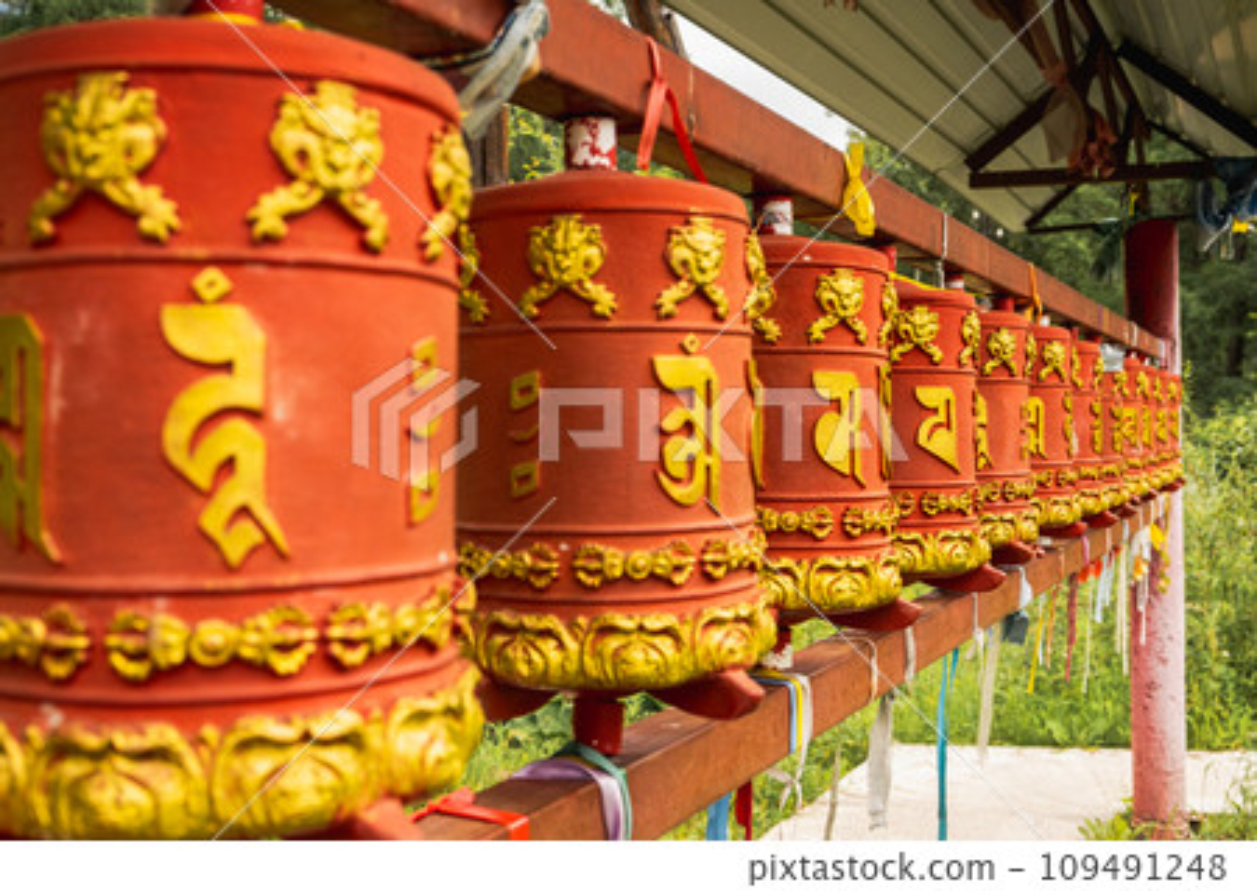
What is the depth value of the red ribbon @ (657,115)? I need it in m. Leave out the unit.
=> 2.08
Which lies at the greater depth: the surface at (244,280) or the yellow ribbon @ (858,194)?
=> yellow ribbon @ (858,194)
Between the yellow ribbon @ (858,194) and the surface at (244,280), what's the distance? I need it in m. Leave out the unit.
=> 1.15
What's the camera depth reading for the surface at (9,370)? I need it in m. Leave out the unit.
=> 1.64
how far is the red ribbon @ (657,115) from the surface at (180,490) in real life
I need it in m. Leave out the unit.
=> 0.71
